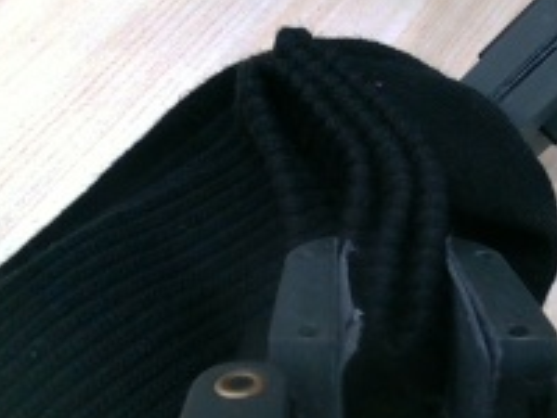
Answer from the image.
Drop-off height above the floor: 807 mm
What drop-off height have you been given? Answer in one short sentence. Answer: The drop-off height is 807 mm above the floor.
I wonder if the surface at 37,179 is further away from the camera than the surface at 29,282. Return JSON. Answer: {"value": true}
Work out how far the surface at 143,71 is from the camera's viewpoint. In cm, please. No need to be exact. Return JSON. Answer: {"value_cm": 15}
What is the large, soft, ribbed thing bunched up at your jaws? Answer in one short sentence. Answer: It is a piece of knitted fabric, possibly a hat or a sock.
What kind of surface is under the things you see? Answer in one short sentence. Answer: They are on a pale surface with a wood grain.
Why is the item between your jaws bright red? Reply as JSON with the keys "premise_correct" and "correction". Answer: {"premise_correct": false, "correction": "The item between your jaws is black, not bright red."}
